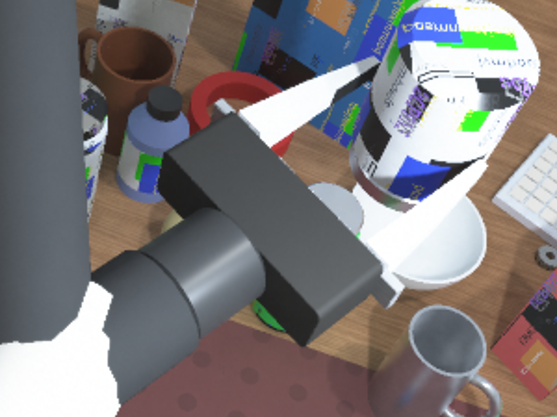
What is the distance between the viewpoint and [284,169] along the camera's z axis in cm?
50.4

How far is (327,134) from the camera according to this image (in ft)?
3.50

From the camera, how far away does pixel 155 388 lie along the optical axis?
0.84 metres

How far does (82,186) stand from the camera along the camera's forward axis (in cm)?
43.7

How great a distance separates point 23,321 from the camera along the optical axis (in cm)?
41.3

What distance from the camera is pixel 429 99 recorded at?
51.1 centimetres

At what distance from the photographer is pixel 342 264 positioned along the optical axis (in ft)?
1.58

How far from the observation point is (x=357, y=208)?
823 mm
